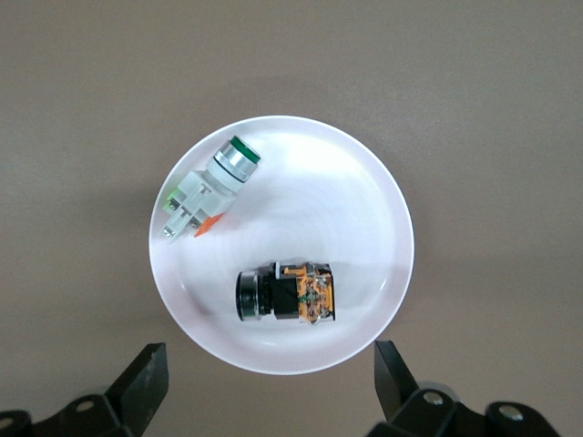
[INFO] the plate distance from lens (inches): 10.0
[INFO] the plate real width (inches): 7.3
